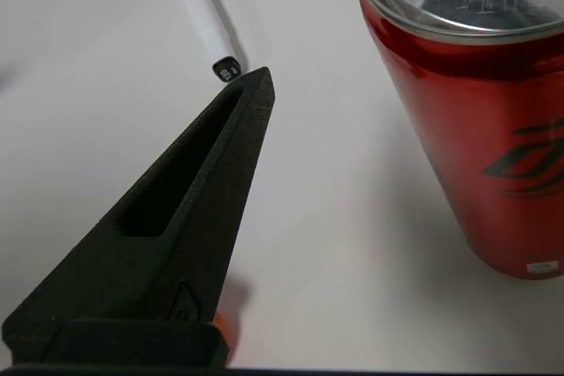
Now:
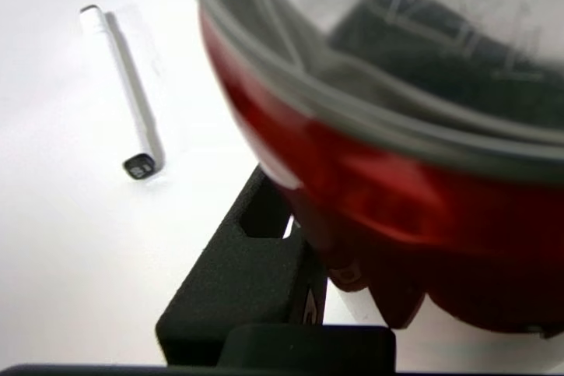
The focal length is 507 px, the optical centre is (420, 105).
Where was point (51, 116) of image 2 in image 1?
[140, 29]
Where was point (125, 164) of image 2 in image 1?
[214, 67]
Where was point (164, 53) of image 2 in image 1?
out of view
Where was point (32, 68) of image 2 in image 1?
out of view
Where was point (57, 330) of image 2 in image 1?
hidden
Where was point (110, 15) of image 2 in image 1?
out of view
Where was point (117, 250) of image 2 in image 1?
hidden
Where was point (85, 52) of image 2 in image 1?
out of view
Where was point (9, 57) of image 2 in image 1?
out of view
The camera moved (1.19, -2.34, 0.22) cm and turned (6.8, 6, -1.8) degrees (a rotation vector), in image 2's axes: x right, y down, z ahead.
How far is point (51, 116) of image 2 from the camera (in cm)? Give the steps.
Same point in image 1: (140, 29)
Lens distortion: small
With the camera's turn undone = (140, 29) rotated by (-6.8, -6, 1.8) degrees = (72, 77)
Disparity in y = 77 − 116 = -39 px
Pixels from centre = 77 − 105 = -28 px
Depth = (focal length × move down − pixels from centre × move ahead) ÷ disparity = (507 × (-2.34) − (-28) × 0.22) ÷ (-39) = (-1186.38 − (-6.16)) ÷ (-39) = -1180.22 ÷ (-39) = 30.3 cm
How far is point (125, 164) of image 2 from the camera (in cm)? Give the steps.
Same point in image 1: (214, 67)
Lens distortion: small
With the camera's turn undone = (214, 67) rotated by (-6.8, -6, 1.8) degrees = (150, 119)
Disparity in y = 119 − 164 = -45 px
Pixels from centre = 119 − 105 = 14 px
Depth = (focal length × move down − pixels from centre × move ahead) ÷ disparity = (507 × (-2.34) − 14 × 0.22) ÷ (-45) = (-1186.38 − 3.08) ÷ (-45) = -1189.46 ÷ (-45) = 26.4 cm
